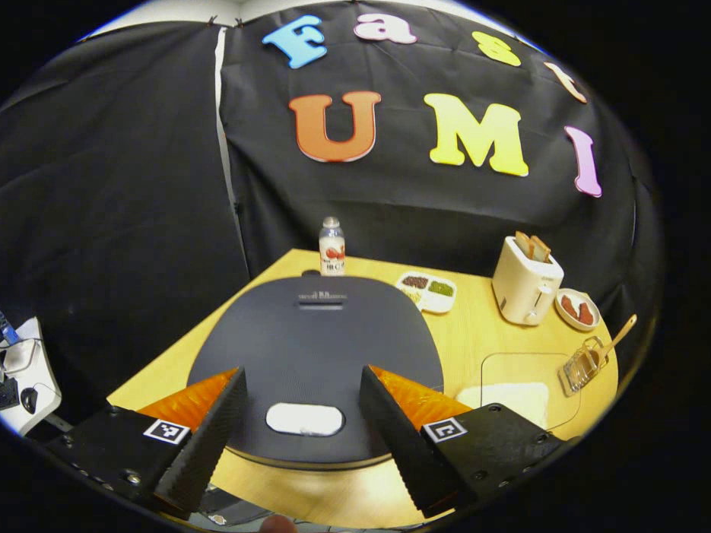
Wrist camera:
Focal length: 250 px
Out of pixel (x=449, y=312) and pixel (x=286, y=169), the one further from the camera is pixel (x=286, y=169).
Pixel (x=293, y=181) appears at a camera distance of 744 millimetres.
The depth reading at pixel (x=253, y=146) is 715 millimetres.
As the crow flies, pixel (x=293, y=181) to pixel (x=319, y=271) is 368 millimetres.
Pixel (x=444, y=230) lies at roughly 708 millimetres from the camera.
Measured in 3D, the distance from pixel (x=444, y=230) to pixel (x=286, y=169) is 558 millimetres.
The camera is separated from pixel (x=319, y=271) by 652 millimetres.
